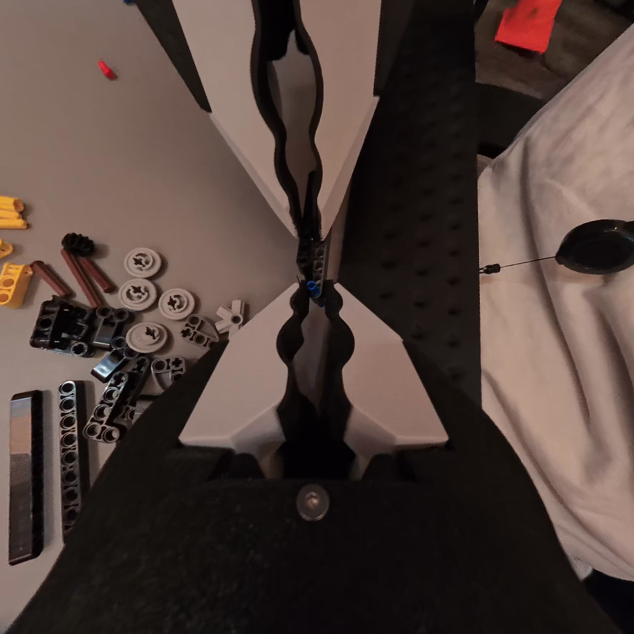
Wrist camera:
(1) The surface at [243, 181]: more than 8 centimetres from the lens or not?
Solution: yep
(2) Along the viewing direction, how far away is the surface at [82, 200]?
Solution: 15.9 centimetres
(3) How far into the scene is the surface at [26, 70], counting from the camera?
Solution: 16.9 centimetres
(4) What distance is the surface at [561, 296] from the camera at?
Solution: 17.7 centimetres
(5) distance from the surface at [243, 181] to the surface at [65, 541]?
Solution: 21.2 centimetres
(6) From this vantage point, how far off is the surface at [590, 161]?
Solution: 17.7 centimetres
